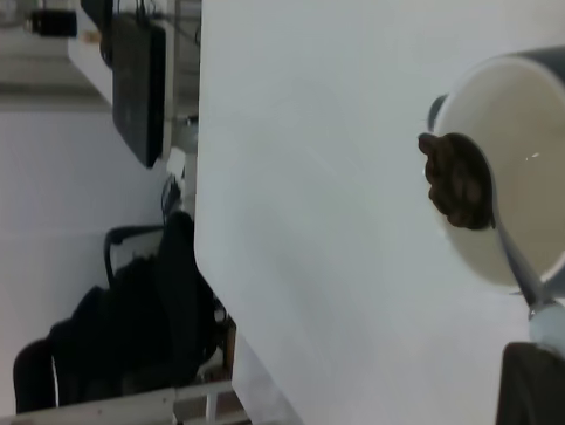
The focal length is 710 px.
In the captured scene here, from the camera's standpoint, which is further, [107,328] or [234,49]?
[107,328]

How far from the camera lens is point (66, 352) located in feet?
9.272

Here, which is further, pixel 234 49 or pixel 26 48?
pixel 26 48

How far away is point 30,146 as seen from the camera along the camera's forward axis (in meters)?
2.845

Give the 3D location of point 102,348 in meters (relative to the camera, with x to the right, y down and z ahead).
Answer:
(-0.679, 0.512, 2.721)

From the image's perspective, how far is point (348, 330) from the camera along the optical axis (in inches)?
20.98

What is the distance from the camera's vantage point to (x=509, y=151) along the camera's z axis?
0.236 m

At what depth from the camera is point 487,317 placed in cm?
38.3

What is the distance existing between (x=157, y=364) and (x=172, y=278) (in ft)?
1.094

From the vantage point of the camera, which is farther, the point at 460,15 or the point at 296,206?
the point at 296,206

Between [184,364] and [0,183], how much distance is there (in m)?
1.070

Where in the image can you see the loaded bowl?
(457, 182)

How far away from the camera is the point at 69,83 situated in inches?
121.60

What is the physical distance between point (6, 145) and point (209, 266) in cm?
222.6

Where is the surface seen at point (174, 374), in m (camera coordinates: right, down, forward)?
(-0.387, 0.582, 2.591)

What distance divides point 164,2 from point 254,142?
71.8cm

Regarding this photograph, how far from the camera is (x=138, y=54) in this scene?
1.372 metres

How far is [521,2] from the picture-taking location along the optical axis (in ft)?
1.130
